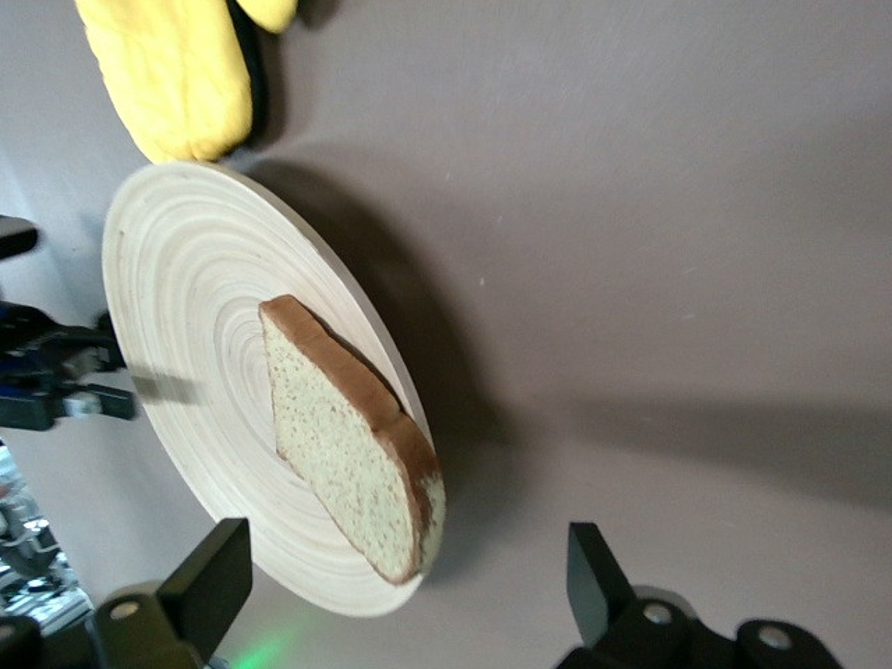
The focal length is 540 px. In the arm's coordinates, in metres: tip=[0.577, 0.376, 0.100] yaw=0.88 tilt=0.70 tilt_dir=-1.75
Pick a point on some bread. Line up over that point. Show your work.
Bread: at (344, 435)
Going straight down, the gripper lands at: (552, 397)
Offset right in the picture ~ -0.077 m
Offset up in the picture ~ -0.020 m
Picture right, in the arm's axes = (cos(yaw), sin(yaw)) = (cos(0.88), sin(0.88)) = (0.637, 0.771)
Picture up, in the arm's axes = (-sin(yaw), cos(yaw)) = (-0.771, 0.637)
Move = offset right * picture right + offset up * picture up = -0.077 * (0.637, 0.771) + (-0.020) * (-0.771, 0.637) = (-0.034, -0.072) m
New position = tip + move = (0.577, 0.376) + (-0.034, -0.072) = (0.543, 0.304) m
Length of the move = sqrt((-0.034)**2 + (-0.072)**2) = 0.080 m
Lined up before the move (within 0.02 m)? 0.080 >= 0.02, so no
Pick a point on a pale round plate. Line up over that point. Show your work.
Pale round plate: at (202, 244)
Going straight down, the gripper lands at: (552, 397)
Offset right in the picture ~ -0.211 m
Offset up in the picture ~ 0.041 m
Picture right, in the arm's axes = (cos(yaw), sin(yaw)) = (cos(0.88), sin(0.88)) = (0.637, 0.771)
Picture up, in the arm's axes = (-sin(yaw), cos(yaw)) = (-0.771, 0.637)
Move = offset right * picture right + offset up * picture up = -0.211 * (0.637, 0.771) + 0.041 * (-0.771, 0.637) = (-0.166, -0.137) m
New position = tip + move = (0.577, 0.376) + (-0.166, -0.137) = (0.411, 0.239) m
Length of the move = sqrt((-0.166)**2 + (-0.137)**2) = 0.215 m
Lined up before the move (within 0.02 m)? 0.215 >= 0.02, so no
